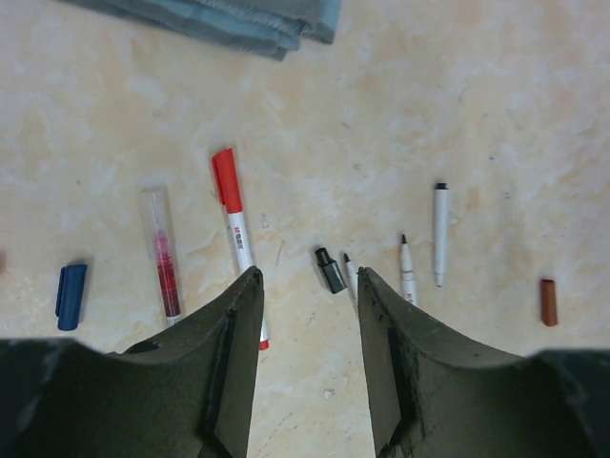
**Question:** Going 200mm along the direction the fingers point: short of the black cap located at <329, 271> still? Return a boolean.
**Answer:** False

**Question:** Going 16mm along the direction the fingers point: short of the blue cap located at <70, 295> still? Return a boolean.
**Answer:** True

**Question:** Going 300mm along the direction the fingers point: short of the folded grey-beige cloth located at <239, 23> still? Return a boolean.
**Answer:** False

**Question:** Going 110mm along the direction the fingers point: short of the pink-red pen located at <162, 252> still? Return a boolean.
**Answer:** False

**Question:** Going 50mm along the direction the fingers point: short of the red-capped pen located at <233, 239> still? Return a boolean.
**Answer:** True

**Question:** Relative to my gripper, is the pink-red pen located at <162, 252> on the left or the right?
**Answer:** left

